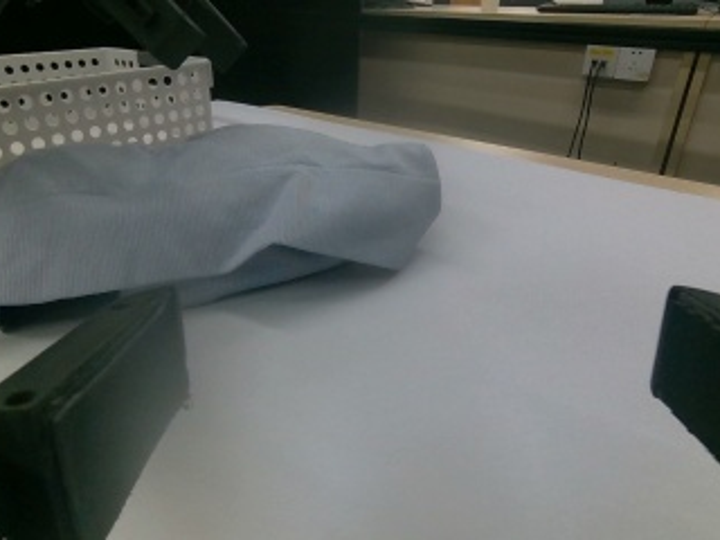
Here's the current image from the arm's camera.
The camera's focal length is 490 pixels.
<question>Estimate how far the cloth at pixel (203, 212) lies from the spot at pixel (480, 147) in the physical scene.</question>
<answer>40.1cm</answer>
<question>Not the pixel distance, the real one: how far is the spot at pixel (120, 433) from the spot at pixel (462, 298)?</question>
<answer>21.0cm</answer>
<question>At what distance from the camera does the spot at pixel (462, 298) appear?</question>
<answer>26.1cm</answer>
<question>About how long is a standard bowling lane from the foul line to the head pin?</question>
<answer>About 18 metres (60 feet)</answer>
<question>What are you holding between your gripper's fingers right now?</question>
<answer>Nothing</answer>
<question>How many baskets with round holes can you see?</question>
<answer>There is one basket with round holes.</answer>
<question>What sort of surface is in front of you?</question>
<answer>A white tabletop</answer>
